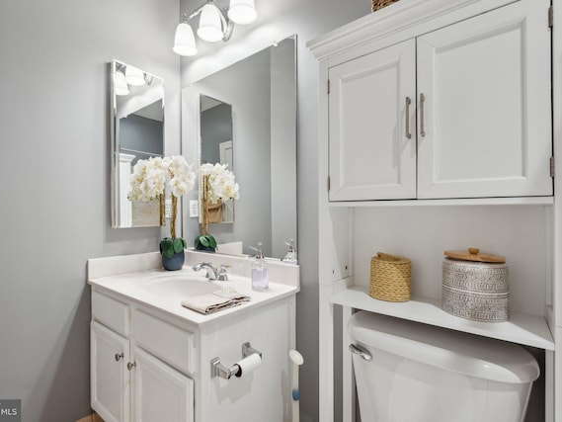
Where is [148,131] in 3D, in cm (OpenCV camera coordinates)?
(-80, -47, 179)

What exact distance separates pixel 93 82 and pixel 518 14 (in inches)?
70.8

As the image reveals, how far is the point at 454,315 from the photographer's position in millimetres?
887

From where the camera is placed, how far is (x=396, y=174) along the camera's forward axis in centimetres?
91

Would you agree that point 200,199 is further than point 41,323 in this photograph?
Yes

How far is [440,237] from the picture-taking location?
1.07 m

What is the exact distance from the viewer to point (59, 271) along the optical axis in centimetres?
146

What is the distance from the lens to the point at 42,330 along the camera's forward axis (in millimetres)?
1424

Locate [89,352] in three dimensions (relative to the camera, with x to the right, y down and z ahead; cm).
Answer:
(-102, 75, 158)

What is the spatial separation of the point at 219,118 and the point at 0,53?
39.9 inches

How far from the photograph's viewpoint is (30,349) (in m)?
1.39

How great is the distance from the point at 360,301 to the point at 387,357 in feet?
0.58

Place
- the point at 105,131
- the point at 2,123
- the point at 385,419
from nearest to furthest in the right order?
the point at 385,419, the point at 2,123, the point at 105,131

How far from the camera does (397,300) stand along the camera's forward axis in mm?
1012

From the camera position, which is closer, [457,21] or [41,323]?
[457,21]

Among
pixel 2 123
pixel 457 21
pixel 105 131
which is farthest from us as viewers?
pixel 105 131

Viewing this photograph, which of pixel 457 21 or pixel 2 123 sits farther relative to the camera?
pixel 2 123

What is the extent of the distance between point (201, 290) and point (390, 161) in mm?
1083

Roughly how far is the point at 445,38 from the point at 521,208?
54 cm

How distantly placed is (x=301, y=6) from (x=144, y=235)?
1486mm

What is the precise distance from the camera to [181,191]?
5.43ft

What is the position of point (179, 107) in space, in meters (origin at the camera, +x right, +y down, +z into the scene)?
(-0.68, -0.69, 2.00)

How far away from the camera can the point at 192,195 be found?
1906 mm
